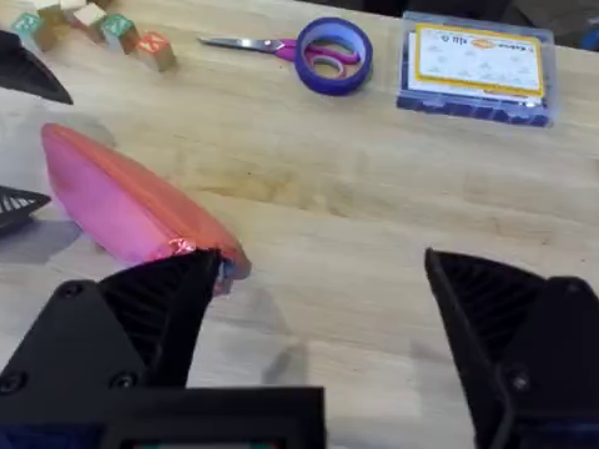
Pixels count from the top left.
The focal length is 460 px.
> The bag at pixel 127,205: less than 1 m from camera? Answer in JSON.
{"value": true}
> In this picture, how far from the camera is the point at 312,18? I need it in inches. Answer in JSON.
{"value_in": 24.5}
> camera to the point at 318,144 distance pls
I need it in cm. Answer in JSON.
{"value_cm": 54.3}
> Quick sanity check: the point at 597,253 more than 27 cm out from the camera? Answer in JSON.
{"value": true}
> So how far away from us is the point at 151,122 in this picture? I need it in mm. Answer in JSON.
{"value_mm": 549}
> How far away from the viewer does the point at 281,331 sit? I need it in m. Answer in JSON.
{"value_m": 0.456}
